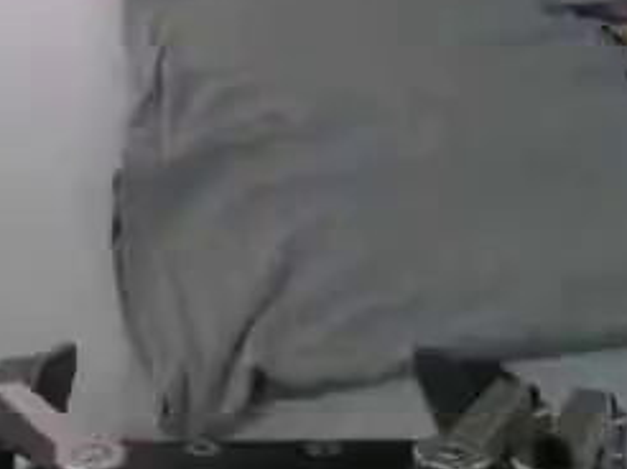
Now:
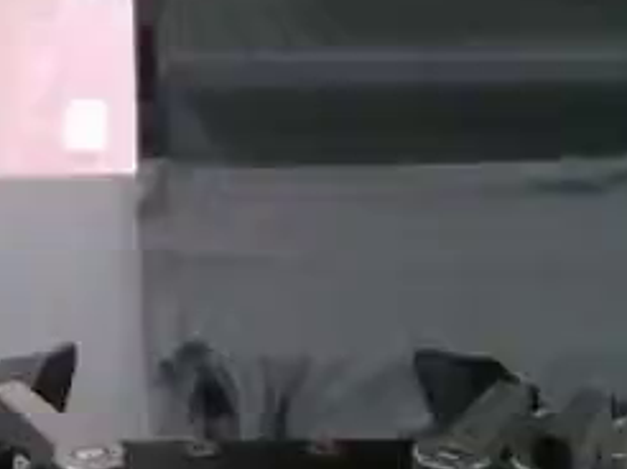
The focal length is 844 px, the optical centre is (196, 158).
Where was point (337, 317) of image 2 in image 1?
[277, 20]
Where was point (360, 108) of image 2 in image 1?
out of view
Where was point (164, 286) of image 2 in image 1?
[141, 4]
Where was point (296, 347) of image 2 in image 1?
[243, 36]
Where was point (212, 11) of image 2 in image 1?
out of view
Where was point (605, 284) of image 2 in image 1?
[493, 1]
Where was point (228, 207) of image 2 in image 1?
out of view
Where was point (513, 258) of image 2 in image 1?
out of view
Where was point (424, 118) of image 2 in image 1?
out of view
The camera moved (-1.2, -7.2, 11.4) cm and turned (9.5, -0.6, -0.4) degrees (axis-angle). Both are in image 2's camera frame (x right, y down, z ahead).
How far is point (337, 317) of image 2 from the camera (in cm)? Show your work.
Match in image 1: (277, 20)
Lens distortion: small
Corrected for the turn = (277, 20) rotated by (-9.5, 0.6, 0.4) degrees = (285, 162)
Disparity in y = 162 − 317 = -155 px
Pixels from centre = 162 − 158 = 4 px
Depth = (focal length × move down − pixels from centre × move ahead) ÷ disparity = (844 × (-7.2) − 4 × 11.4) ÷ (-155) = (-6076.8 − 45.6) ÷ (-155) = -6122.4 ÷ (-155) = 39.5 cm
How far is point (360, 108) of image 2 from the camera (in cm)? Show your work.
Match in image 1: out of view, so can't triangulate
Depth by eye ≈ 144.5 cm
